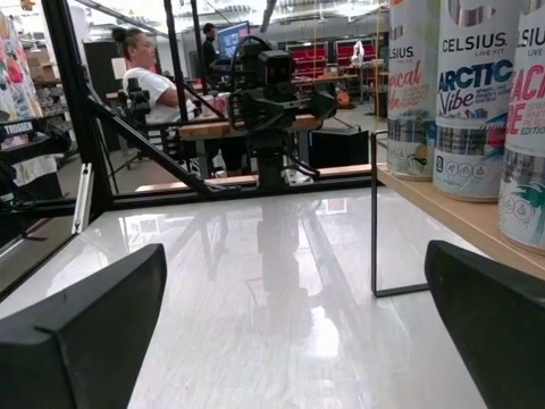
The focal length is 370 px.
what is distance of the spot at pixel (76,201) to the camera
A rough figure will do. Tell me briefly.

The spot at pixel (76,201) lies at roughly 0.72 m from the camera.

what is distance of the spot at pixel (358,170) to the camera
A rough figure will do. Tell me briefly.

The spot at pixel (358,170) lies at roughly 0.84 m from the camera.

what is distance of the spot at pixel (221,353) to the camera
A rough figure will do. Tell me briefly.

The spot at pixel (221,353) lies at roughly 0.35 m from the camera.

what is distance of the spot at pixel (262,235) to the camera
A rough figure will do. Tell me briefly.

The spot at pixel (262,235) lies at roughly 0.60 m from the camera.

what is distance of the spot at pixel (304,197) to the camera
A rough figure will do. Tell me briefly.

The spot at pixel (304,197) lies at roughly 0.76 m from the camera.

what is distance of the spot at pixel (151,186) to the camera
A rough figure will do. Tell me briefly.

The spot at pixel (151,186) lies at roughly 0.88 m from the camera.

